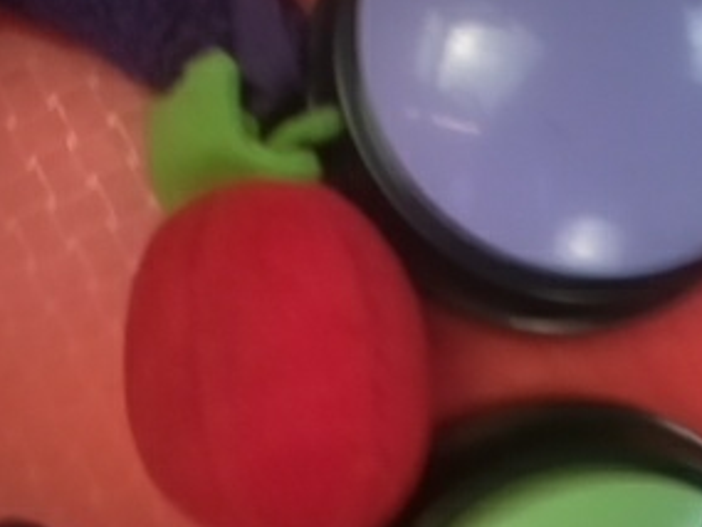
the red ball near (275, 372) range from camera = 4.1 inches.
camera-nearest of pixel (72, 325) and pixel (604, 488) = Pixel (604, 488).
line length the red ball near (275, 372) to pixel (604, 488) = 2.0 inches.
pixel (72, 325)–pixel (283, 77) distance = 2.3 inches.
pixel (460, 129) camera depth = 4.5 inches.
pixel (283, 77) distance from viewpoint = 5.2 inches.
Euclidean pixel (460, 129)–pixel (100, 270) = 2.8 inches.
